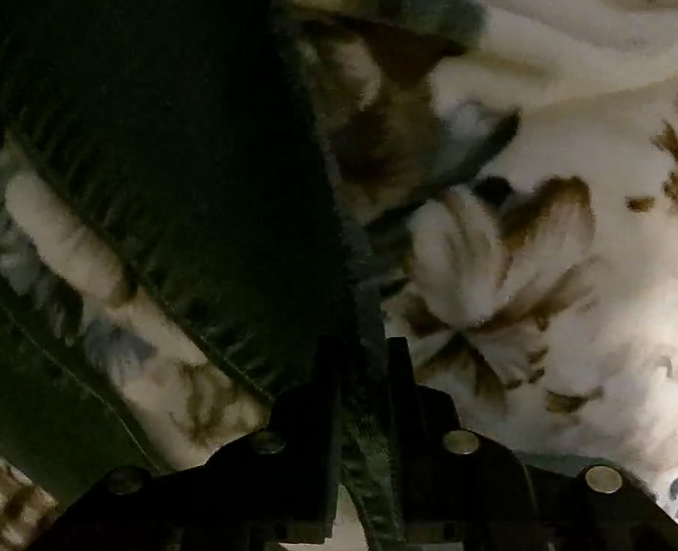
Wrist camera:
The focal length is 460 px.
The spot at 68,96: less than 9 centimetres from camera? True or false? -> false
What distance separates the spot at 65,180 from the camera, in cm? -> 14.7 centimetres.
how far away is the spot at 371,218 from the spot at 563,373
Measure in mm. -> They're about 112 millimetres apart.
